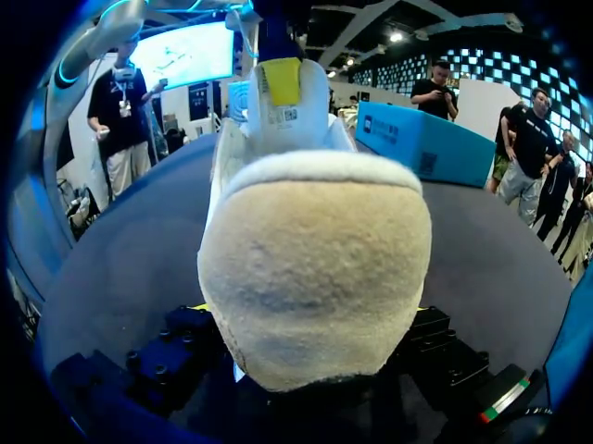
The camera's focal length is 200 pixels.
depth separation the point at <414, 157> to the point at <184, 99>: 2754 mm
camera proximity the point at <349, 369> vs the point at <396, 129>: the point at <349, 369>
the point at <260, 301>-to-point at <386, 94> depth gap: 4263 mm
distance the point at <260, 301> to the point at <386, 94>: 6148 mm
the point at <396, 129> → the point at <414, 157> length: 94 mm
the point at <459, 162> z-depth: 329 mm
